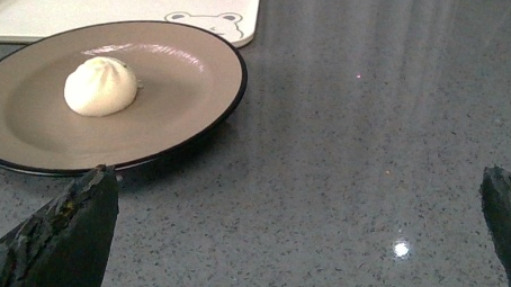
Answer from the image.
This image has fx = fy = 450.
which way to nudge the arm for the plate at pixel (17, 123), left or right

left

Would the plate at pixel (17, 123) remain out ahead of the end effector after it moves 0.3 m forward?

no

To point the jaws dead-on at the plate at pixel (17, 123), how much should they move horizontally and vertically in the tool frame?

0.189 m to the left and 0.130 m down

